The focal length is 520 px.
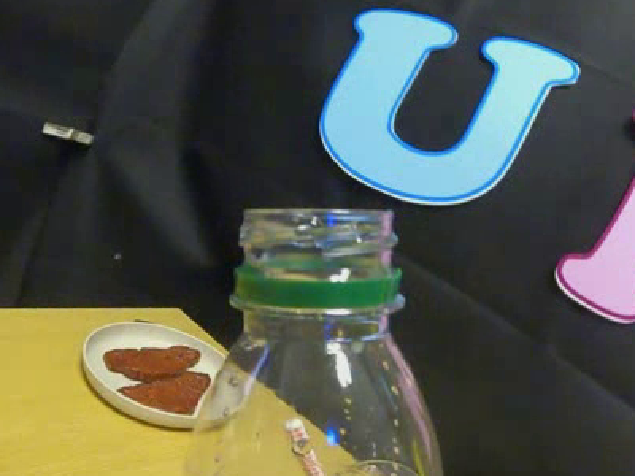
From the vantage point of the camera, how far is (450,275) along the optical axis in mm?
583

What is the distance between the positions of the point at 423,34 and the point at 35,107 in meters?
0.713

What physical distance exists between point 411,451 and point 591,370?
0.478m

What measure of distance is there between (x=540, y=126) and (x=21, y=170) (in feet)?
2.977

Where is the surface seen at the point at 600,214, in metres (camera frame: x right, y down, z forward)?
(0.301, -0.044, 0.504)

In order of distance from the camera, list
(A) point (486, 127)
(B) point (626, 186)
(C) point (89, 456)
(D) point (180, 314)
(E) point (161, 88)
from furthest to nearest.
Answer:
(E) point (161, 88) > (D) point (180, 314) > (A) point (486, 127) > (B) point (626, 186) > (C) point (89, 456)

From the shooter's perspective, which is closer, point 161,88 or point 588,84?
point 588,84

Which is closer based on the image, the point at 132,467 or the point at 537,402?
the point at 132,467

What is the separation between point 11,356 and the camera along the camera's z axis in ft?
1.809

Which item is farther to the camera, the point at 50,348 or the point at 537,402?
the point at 50,348

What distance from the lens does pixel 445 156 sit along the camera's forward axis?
615mm

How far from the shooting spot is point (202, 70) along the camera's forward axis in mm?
907

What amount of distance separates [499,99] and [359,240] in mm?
576

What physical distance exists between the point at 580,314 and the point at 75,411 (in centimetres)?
55.5

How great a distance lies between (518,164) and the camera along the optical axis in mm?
565

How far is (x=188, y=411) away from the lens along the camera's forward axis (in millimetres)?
532

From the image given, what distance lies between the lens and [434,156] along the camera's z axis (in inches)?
24.55

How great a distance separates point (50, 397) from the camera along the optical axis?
0.497 metres

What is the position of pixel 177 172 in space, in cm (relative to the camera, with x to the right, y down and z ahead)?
(-25.1, -14.5, 92.0)

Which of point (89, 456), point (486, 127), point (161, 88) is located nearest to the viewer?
point (89, 456)

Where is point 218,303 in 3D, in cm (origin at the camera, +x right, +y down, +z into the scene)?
(-15.8, 11.7, 81.0)

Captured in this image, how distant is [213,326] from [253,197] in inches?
9.57

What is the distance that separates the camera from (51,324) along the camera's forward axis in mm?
674
